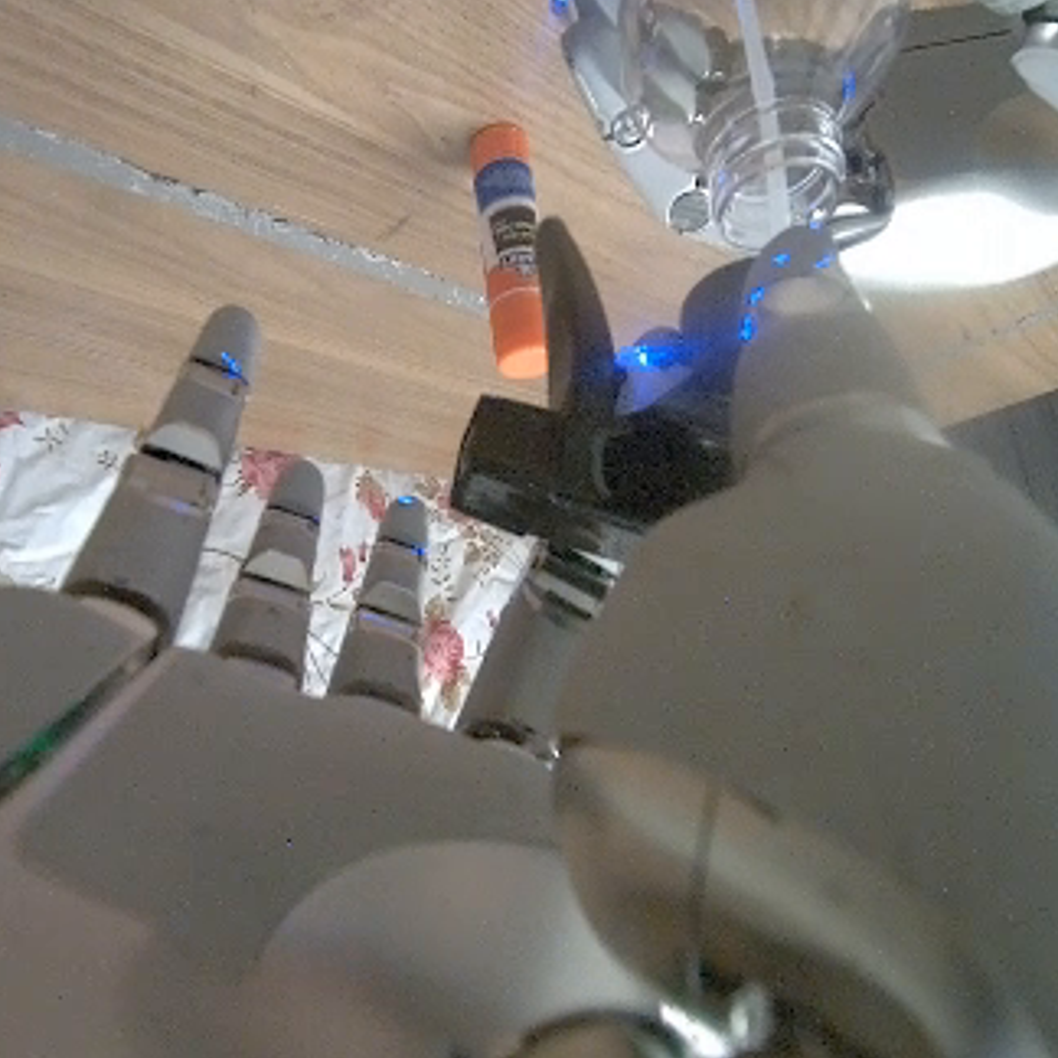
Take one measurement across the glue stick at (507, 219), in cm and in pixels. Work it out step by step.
Real size ≈ 10.7 cm
Endpoints: (497, 124), (524, 377)
Size in the image = √((524 - 497)² + (377 - 124)²) = 254 px
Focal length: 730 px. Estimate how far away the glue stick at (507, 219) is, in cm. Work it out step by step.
Depth = focal length · real size / size in the image = 730 · 10.7 / 254 = 30.8 cm
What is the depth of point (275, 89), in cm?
29.2
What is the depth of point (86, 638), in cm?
7.0
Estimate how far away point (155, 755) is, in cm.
6.3
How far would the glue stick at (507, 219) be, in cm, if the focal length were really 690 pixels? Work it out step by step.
Depth = focal length · real size / size in the image = 690 · 10.7 / 254 = 29.1 cm
